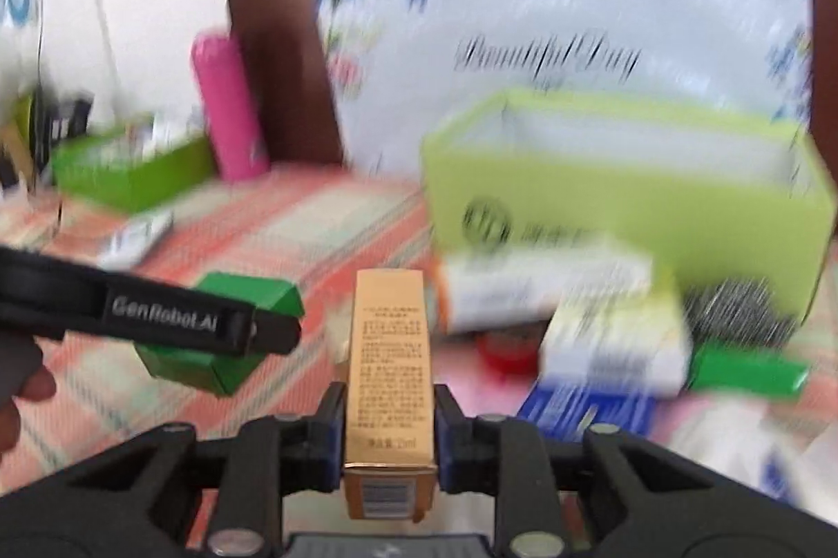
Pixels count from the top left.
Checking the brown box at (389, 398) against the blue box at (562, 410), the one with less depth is the brown box.
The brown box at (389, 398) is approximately 0.021 metres in width.
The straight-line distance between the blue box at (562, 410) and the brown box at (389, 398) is 0.107 metres.
